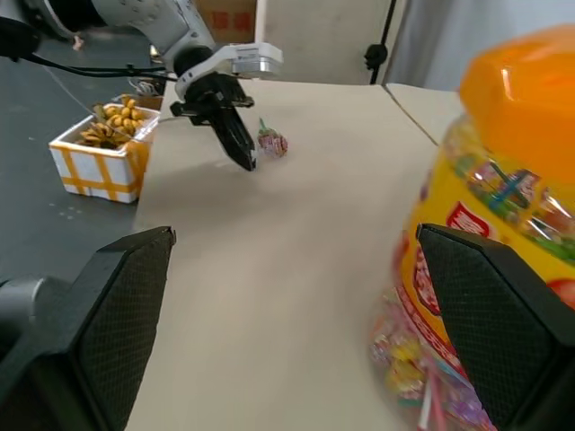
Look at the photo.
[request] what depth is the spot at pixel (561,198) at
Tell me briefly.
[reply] I'd estimate 115 millimetres.
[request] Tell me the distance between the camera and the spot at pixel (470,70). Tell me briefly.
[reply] Maybe 162 millimetres.
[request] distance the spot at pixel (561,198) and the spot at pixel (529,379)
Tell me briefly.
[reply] 81 millimetres or so.
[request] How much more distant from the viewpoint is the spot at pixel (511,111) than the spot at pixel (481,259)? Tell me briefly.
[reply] Roughly 51 millimetres farther from the camera.
